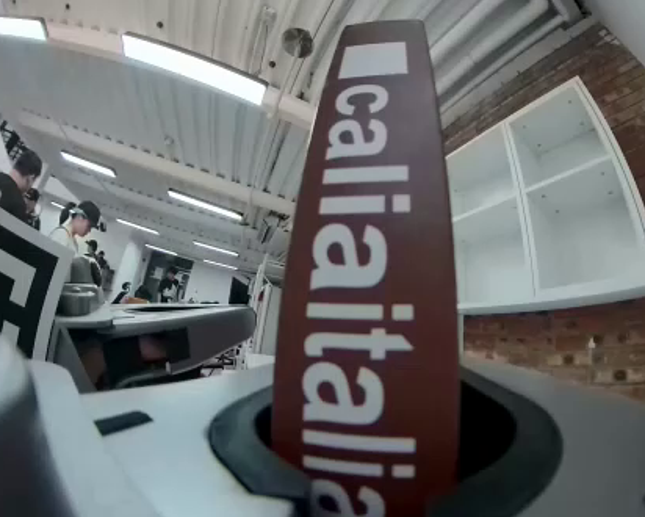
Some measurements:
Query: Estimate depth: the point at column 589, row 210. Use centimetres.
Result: 43.8
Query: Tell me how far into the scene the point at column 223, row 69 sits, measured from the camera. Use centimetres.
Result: 135.3
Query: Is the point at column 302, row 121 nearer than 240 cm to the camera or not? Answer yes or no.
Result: yes
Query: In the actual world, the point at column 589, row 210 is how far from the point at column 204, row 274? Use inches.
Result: 258.6
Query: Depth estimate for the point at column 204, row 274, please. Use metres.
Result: 5.808
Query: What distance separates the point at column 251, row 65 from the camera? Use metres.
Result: 1.636
